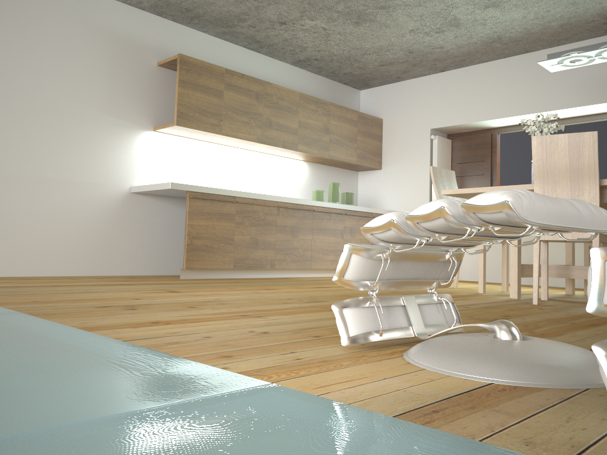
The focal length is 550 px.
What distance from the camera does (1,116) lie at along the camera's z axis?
13.8 ft

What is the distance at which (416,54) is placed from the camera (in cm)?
598

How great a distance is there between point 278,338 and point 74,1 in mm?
4088

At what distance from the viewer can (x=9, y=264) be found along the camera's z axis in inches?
167

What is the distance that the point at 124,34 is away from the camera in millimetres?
4933

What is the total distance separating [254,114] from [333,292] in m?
2.50

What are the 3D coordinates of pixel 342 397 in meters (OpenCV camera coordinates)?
(0.07, 0.32, 1.07)

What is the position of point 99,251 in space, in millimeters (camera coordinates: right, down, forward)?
(-1763, 207, 4770)

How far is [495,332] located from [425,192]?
17.4 feet

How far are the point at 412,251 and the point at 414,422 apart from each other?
0.81 metres

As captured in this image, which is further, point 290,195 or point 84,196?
point 290,195

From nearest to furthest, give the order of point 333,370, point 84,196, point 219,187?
point 333,370 → point 84,196 → point 219,187

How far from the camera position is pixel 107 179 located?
4825 millimetres

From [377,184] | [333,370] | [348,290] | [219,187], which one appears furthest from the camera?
[377,184]

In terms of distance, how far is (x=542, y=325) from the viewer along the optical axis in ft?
7.55

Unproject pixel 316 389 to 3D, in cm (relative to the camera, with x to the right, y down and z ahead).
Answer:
(3, 32, 112)

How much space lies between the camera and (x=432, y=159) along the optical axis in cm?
666

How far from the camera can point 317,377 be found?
4.03ft

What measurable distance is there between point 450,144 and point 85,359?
20.0ft

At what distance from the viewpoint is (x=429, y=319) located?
1774 mm

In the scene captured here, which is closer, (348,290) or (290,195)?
(348,290)

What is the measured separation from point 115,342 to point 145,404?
2.13 ft

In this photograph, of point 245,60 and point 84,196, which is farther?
point 245,60
